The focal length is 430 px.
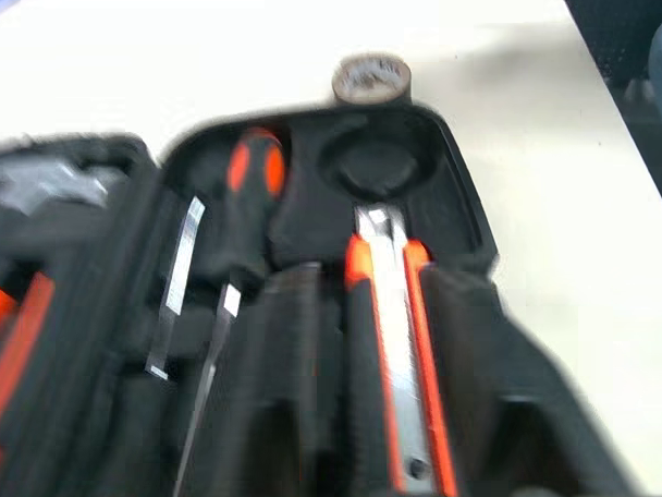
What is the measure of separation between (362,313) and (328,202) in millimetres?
82

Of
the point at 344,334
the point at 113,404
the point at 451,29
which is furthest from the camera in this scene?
the point at 451,29

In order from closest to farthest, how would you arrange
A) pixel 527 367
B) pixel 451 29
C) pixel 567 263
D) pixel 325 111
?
pixel 527 367 < pixel 567 263 < pixel 325 111 < pixel 451 29

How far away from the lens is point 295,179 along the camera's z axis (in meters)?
0.19

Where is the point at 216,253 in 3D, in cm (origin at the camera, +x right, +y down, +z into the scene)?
(-4.5, 0.2, 16.8)

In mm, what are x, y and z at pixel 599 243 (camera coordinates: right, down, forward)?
(108, -2, 171)

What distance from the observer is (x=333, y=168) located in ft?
0.65

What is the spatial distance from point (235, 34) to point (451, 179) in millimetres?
255

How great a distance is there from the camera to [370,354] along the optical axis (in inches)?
3.73

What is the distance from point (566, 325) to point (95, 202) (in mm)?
205

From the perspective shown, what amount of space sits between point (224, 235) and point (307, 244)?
0.04 m

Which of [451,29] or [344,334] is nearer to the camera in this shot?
[344,334]

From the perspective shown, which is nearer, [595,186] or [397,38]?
[595,186]

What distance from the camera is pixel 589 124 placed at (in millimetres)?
219

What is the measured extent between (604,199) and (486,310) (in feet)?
0.48

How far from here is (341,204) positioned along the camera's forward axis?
0.577 feet

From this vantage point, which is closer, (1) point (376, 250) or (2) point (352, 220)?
(1) point (376, 250)

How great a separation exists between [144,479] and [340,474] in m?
0.07

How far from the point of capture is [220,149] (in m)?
0.22

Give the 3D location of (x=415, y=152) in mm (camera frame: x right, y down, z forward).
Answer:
(39, -44, 198)

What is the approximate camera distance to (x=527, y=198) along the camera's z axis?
0.19 metres

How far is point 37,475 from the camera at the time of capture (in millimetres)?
115

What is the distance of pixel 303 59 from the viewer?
0.30 meters
